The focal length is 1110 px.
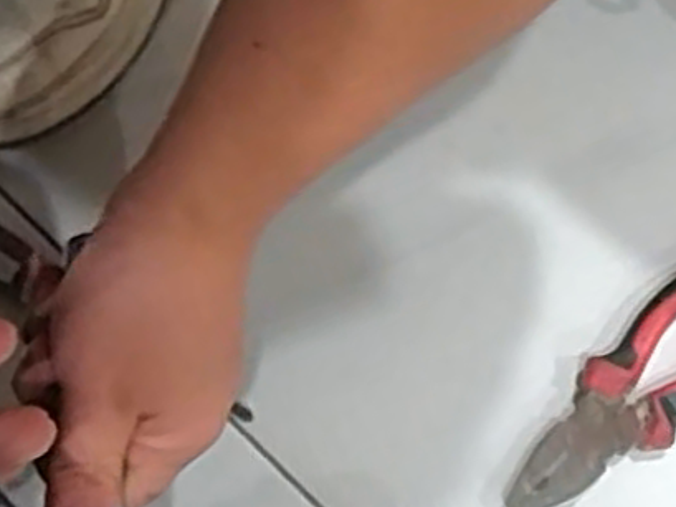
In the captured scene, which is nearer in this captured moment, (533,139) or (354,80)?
(354,80)

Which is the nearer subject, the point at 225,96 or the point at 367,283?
the point at 225,96

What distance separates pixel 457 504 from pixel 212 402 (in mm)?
176

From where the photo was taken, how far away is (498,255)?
56.6 cm

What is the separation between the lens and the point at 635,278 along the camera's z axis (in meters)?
0.55

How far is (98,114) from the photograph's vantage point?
2.038ft

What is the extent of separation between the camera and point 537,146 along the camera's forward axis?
1.926 feet

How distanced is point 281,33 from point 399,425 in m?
0.25

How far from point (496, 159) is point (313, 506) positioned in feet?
0.67

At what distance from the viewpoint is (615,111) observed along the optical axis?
23.11 inches

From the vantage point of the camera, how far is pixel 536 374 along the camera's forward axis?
1.766ft

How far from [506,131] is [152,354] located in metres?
0.28

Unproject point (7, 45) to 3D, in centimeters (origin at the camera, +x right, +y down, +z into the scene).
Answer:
(-16.5, -10.5, 58.4)

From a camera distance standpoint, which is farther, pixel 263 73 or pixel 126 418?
pixel 126 418

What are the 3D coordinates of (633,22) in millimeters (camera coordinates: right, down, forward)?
(164, -129, 602)

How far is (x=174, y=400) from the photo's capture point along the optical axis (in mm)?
383

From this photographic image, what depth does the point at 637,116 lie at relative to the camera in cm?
58.4

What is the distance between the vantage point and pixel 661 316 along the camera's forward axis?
52.3 centimetres

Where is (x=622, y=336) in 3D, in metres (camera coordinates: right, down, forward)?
(0.141, 0.041, 0.540)

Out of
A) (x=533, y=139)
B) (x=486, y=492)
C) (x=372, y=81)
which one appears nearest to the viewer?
(x=372, y=81)

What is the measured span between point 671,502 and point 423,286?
16.1 centimetres

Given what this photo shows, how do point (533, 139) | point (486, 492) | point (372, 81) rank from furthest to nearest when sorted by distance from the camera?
point (533, 139), point (486, 492), point (372, 81)

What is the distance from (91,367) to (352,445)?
194mm
